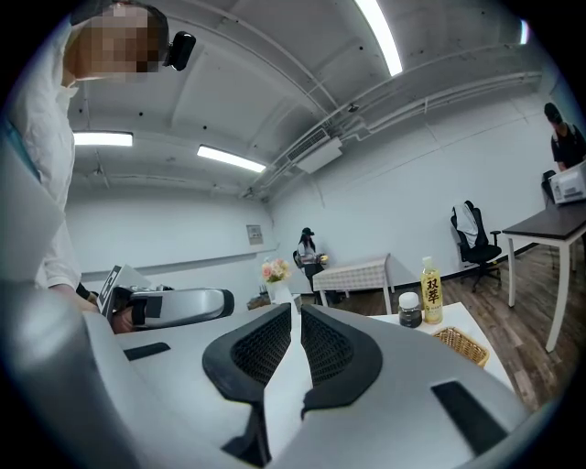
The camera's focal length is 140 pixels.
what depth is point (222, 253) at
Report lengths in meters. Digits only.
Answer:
2.738
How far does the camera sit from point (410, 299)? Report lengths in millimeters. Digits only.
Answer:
316
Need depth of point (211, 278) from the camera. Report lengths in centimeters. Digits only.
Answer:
245.4
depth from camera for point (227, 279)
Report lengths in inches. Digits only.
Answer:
105.4
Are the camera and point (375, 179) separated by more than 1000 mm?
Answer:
Yes
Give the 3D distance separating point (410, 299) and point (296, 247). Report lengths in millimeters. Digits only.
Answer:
3121
